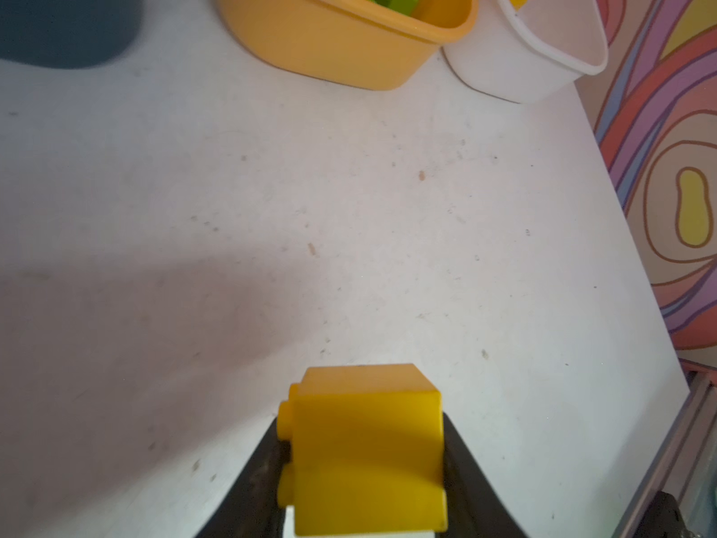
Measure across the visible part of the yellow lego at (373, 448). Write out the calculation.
Physical size ≈ 3.6 cm
Edge pixels: (291, 451), (443, 447)
Apparent size = √((443 - 291)² + (451 - 447)²) = 152 px
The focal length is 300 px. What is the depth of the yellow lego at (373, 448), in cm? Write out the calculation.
Distance from the camera = focal length · physical size / apparent size = 300 · 3.6 / 152 = 7.1 cm
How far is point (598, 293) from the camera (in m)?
0.320
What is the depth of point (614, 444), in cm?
28.2
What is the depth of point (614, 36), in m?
0.400
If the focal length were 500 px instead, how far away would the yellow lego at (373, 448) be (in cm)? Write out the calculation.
Distance from the camera = focal length · physical size / apparent size = 500 · 3.6 / 152 = 11.8 cm
